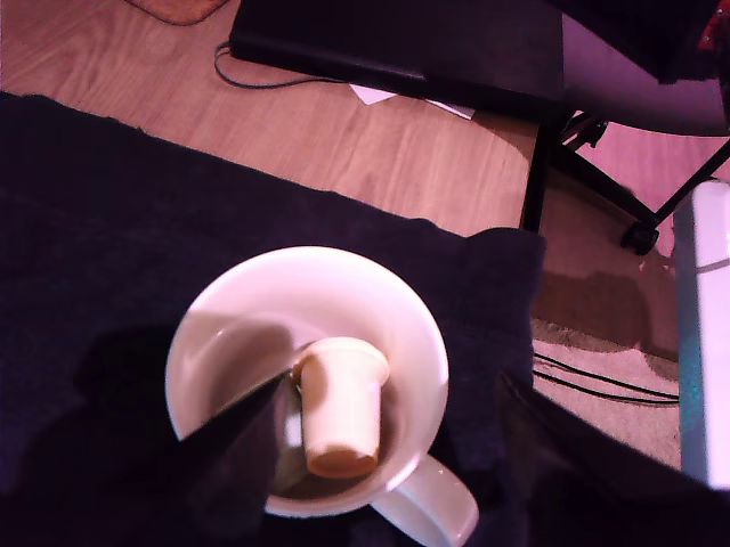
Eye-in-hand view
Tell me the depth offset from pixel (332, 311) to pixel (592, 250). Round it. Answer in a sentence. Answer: It's 1.10 m farther away.
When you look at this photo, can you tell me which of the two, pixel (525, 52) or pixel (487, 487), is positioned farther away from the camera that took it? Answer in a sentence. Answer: I'd go with pixel (525, 52).
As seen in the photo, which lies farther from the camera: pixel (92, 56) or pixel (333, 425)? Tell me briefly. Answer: Probably pixel (92, 56).
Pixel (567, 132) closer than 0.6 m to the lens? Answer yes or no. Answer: no
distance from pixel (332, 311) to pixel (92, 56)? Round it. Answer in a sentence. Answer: My estimate is 0.23 m.
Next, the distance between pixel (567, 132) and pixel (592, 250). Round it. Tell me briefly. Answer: Best guess: 0.30 m.
